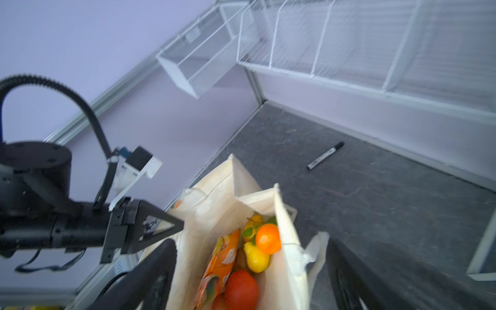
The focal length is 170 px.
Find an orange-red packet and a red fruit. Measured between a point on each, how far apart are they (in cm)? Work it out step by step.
Orange-red packet: at (221, 264), depth ~ 36.3 cm
Red fruit: at (240, 291), depth ~ 36.0 cm
Difference in the image plane ~ 6.4 cm
Depth difference = 36.3 - 36.0 = 0.3 cm
Distance = sqrt(difference in the image plane**2 + depth difference**2) = sqrt(6.4**2 + 0.3**2) = 6.4 cm
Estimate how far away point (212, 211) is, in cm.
35.0
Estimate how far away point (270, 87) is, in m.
0.760
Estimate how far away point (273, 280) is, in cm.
37.3
